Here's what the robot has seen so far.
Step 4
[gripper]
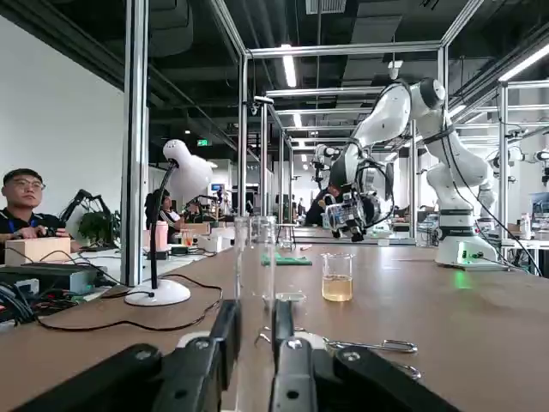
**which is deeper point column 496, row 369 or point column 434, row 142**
point column 434, row 142

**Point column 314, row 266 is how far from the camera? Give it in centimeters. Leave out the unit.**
119.7

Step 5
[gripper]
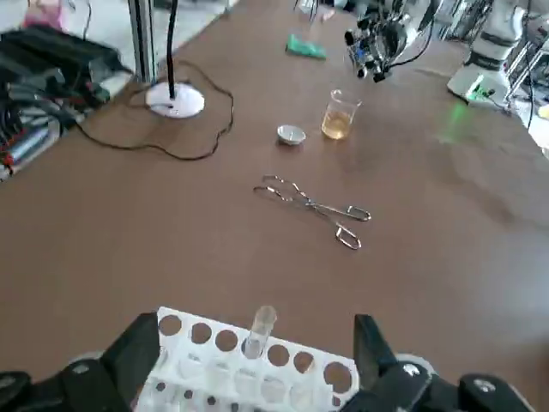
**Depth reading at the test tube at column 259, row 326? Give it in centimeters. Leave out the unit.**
30.8

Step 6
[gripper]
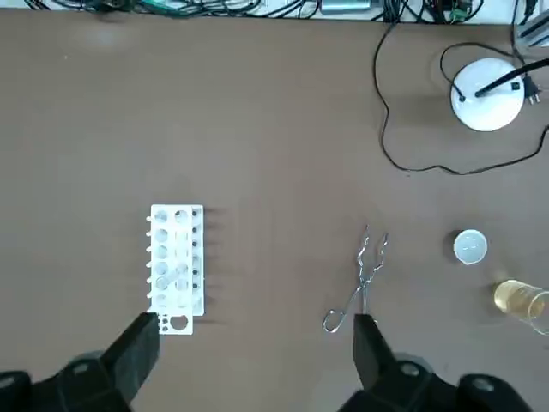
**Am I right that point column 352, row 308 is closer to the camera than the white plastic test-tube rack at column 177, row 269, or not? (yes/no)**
no

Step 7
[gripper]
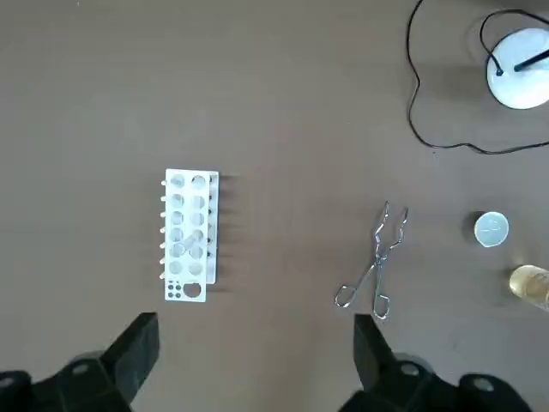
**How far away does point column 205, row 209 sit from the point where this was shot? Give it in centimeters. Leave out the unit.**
54.9

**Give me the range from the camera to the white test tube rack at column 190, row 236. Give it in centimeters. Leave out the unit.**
55.1

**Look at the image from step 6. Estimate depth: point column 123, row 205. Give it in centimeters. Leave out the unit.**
65.7

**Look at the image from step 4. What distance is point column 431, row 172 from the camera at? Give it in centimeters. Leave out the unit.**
128.5

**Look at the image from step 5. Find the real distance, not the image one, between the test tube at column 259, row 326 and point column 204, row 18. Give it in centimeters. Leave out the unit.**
132.0

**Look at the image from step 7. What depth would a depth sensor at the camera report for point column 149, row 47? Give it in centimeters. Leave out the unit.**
60.7

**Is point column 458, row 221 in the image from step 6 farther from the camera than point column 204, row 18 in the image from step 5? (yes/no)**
no

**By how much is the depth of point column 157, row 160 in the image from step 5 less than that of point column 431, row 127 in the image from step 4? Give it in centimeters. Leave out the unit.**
45.2

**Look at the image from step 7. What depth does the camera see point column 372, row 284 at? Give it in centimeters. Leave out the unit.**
66.2

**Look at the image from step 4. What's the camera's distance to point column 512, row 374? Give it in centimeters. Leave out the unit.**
39.9

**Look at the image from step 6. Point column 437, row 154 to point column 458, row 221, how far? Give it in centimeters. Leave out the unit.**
13.9

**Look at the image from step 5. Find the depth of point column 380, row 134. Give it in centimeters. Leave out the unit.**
90.5

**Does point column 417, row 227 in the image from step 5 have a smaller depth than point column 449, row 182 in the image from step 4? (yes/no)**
yes

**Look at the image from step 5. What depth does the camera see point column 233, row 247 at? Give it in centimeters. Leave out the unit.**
54.8

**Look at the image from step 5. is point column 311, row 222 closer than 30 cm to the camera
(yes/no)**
no

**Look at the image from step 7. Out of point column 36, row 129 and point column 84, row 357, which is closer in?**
point column 84, row 357

